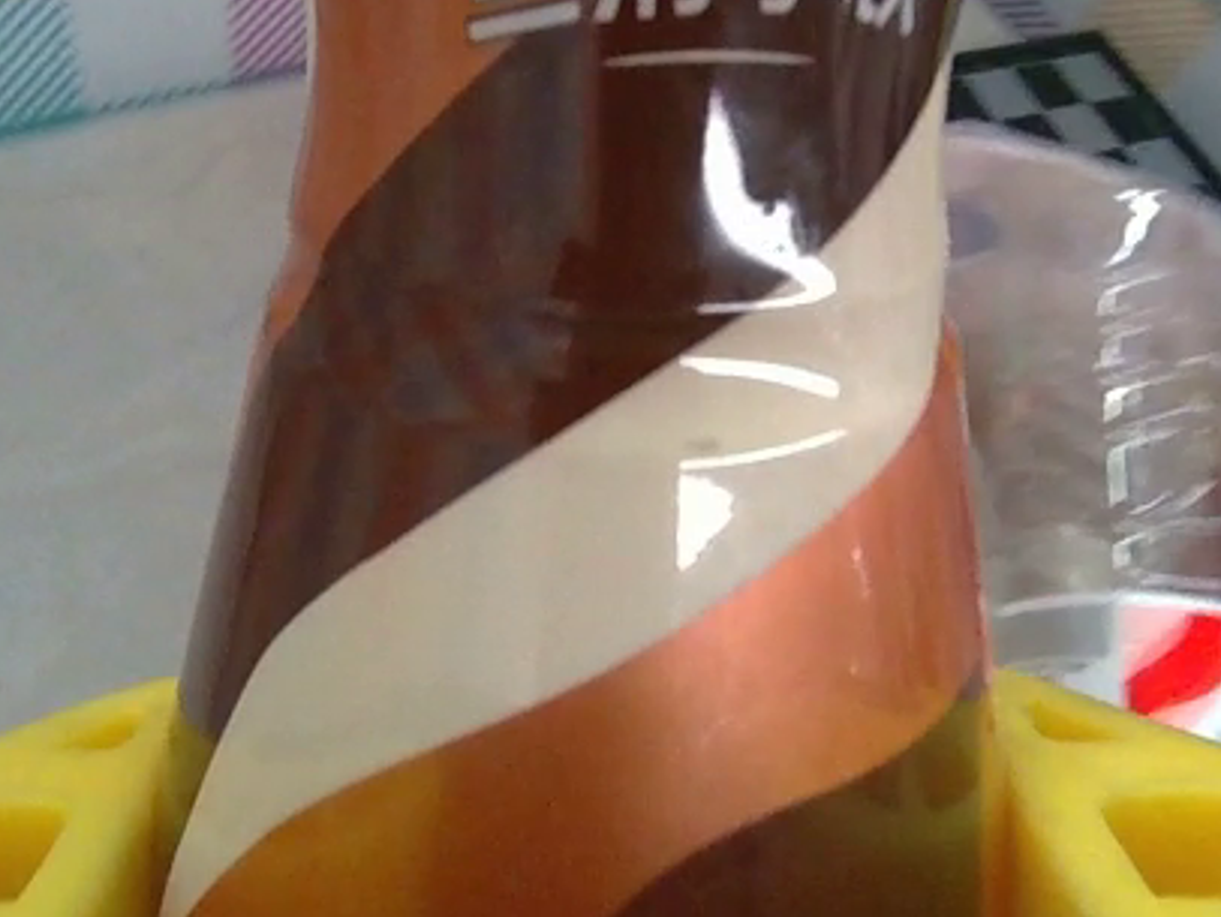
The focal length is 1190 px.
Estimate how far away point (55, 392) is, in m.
0.563
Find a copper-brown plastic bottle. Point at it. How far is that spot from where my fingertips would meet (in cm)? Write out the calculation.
Where the fingertips would meet: at (576, 742), depth ~ 9.3 cm
Copper-brown plastic bottle: at (587, 674), depth ~ 5.5 cm
Forward = object depth - fingertip depth = 5.5 - 9.3 = -3.8 cm
Right of the fingertips ~ 0.0 cm
Down from the fingertips ~ -1.8 cm
Straight-line distance = sqrt(forward**2 + right**2 + down**2) = sqrt((-3.8)**2 + 0.0**2 + (-1.8)**2) = 4.2 cm
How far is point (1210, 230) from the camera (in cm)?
34.9
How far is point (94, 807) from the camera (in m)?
0.069
